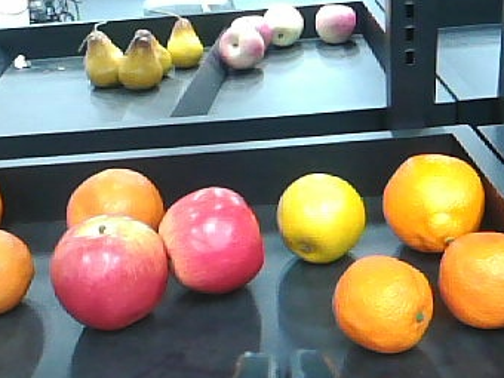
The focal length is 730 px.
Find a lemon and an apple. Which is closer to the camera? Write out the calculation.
Lemon: at (320, 211), depth ≈ 66.6 cm
Apple: at (110, 261), depth ≈ 59.1 cm
Compare the depths: 59.1 < 66.6
Closer to the camera: apple
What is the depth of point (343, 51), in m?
1.361
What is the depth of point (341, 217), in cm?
66.9
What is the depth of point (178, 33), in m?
1.325
